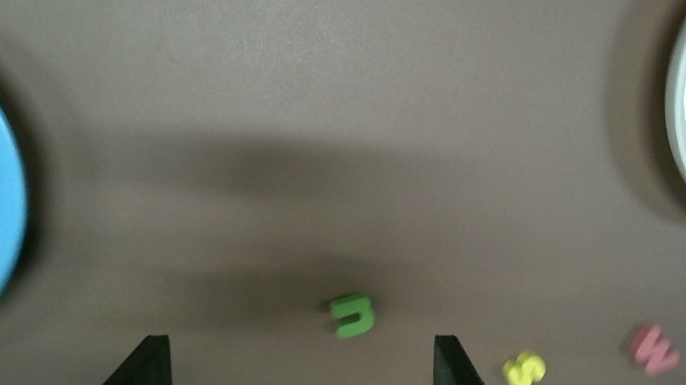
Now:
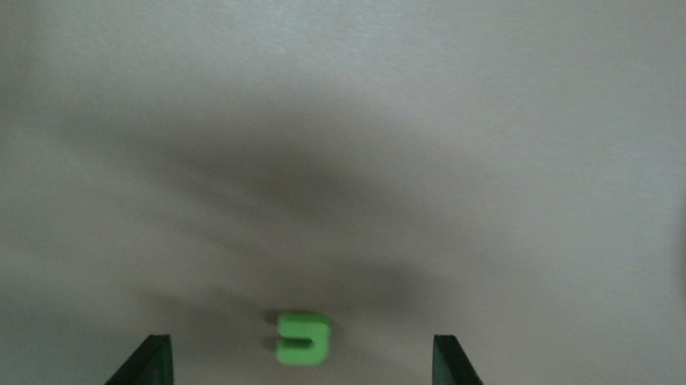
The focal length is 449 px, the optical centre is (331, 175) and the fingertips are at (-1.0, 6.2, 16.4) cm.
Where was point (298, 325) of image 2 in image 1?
[346, 305]
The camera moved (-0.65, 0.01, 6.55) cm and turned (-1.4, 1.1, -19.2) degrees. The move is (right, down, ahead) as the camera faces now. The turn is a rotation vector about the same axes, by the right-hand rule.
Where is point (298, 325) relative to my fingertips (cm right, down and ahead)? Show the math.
Match in image 1: (346, 305)
Lens distortion: small
Corrected for the turn = (346, 305) rotated by (1.4, -1.1, 19.2) degrees = (296, 290)
Parallax in y = 290 − 325 = -35 px
Pixels from centre = 290 − 175 = 115 px
Depth = (focal length × move down − pixels from centre × move ahead) ÷ parallax = (449 × 0.01 − 115 × 6.55) ÷ (-35) = (4.49 − 753.25) ÷ (-35) = -748.76 ÷ (-35) = 21.4 cm
Right of the camera = (x − centre x) × depth ÷ focal length = (298 − 331) × 21.4 ÷ 449 = -1.6 cm
Down from the camera = (y − centre y) × depth ÷ focal length = (325 − 175) × 21.4 ÷ 449 = 7.1 cm
Offset = (right, down, depth) − fingertips = (-1.6, 7.1, 21.4) − (-1.0, 6.2, 16.4) = (-0.6, 0.9, 5.0) cm
Between the fingers? no
